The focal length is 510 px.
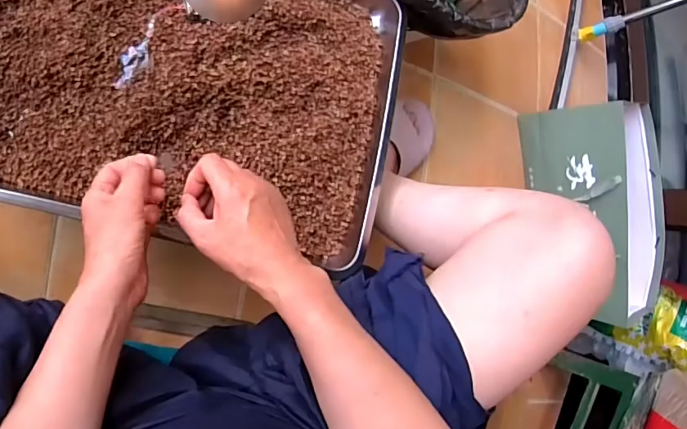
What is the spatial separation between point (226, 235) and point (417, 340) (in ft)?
0.646

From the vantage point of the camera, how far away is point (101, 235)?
366 mm

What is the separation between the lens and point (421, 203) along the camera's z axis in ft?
2.006

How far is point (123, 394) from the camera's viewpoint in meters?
0.380

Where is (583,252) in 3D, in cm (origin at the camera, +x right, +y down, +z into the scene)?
(22.8, 2.8, 43.2)

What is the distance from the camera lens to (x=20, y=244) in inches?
23.83

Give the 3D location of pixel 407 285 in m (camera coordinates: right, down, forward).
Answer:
(0.063, 0.066, 0.480)

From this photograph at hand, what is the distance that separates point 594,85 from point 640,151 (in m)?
0.411

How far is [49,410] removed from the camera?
0.292m

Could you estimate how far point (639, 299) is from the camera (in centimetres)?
91.0

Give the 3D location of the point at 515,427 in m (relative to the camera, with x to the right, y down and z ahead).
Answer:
(0.390, 0.423, 0.960)

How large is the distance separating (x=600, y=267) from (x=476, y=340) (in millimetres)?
143

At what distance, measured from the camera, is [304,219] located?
0.603 meters

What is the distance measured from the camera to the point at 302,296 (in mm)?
402

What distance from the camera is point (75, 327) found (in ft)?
1.083
